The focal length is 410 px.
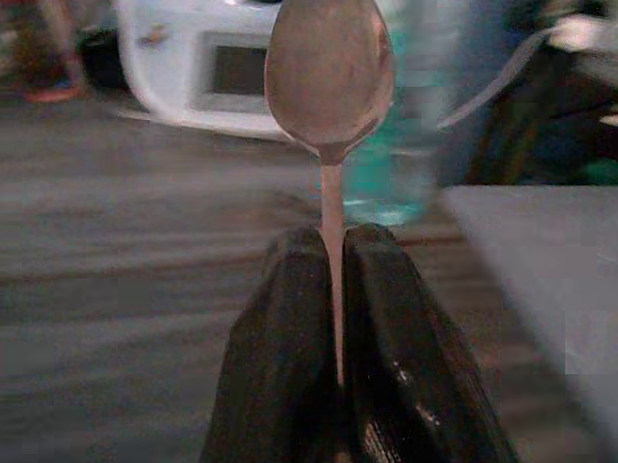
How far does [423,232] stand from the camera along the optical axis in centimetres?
27.7

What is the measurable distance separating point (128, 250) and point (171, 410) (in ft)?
0.377

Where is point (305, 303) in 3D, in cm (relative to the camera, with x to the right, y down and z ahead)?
(-0.1, 1.2, 6.6)

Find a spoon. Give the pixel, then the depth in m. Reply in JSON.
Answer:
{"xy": [329, 76], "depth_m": 0.119}

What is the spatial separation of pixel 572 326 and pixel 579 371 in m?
0.032

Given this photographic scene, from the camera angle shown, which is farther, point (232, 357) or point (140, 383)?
point (140, 383)

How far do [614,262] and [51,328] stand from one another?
13.15 inches

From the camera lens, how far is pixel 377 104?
0.387 ft

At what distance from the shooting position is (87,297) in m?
0.213

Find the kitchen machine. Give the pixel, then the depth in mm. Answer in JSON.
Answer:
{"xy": [190, 62], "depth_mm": 381}

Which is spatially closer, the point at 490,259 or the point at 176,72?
the point at 490,259

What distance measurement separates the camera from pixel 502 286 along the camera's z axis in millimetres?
238

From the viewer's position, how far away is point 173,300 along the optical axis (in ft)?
0.702

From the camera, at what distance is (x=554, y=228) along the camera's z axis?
297 mm

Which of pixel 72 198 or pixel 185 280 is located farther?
pixel 72 198

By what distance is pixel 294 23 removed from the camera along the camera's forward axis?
0.389ft

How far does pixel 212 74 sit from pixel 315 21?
0.290 meters

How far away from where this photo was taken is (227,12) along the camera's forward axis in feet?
1.254

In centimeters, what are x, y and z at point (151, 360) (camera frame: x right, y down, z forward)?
(-7.1, 5.8, 18.3)
